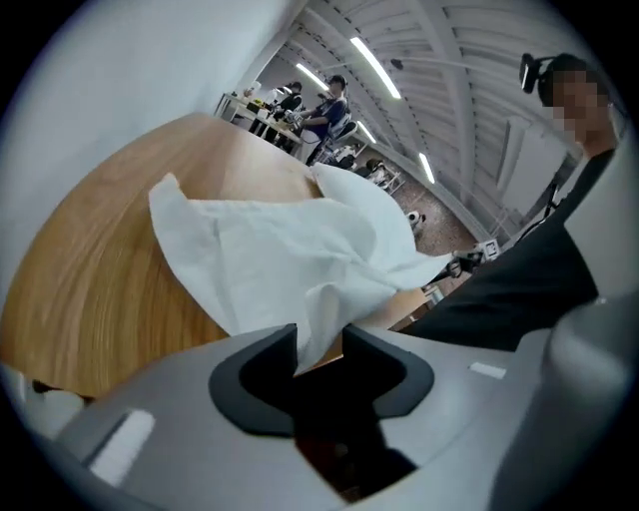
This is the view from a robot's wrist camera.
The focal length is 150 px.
Checking pixel x=315, y=142 against pixel x=427, y=148, the one with less depth is pixel x=315, y=142.
Taking depth into account, pixel x=433, y=153 and pixel x=427, y=148 are 0.2 m apart.
The camera is separated from pixel x=433, y=153 by 3.2 m.
In this image, the depth of pixel x=433, y=132 is roughly 2.4 m.
Pixel x=282, y=126 sits 1.6 m from the camera.
Between pixel x=323, y=130 and pixel x=451, y=237, the one closer to the camera is pixel x=323, y=130.
